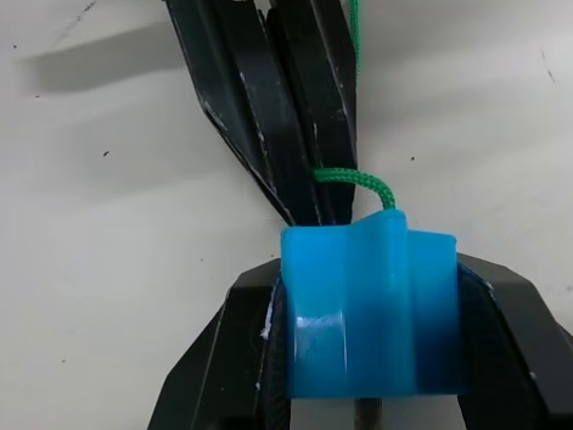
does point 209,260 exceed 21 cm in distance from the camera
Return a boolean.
False

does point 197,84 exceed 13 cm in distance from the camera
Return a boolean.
False

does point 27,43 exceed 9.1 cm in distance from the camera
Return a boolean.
True

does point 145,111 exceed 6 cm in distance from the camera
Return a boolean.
True

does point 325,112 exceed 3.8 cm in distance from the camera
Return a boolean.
True

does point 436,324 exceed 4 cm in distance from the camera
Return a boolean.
True

